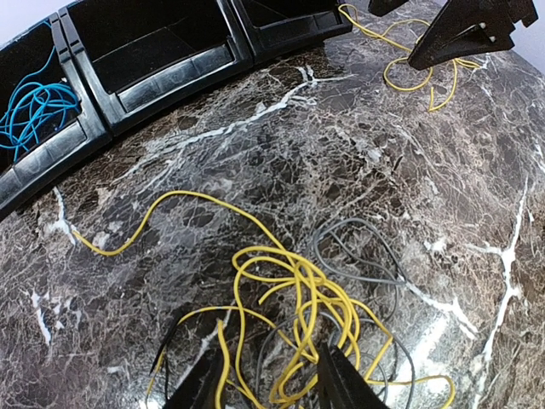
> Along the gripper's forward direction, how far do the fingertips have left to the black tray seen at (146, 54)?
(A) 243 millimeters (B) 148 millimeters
(A) 243 millimeters
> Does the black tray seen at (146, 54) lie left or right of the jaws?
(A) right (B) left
(B) left
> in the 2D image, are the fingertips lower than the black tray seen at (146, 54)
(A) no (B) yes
(B) yes
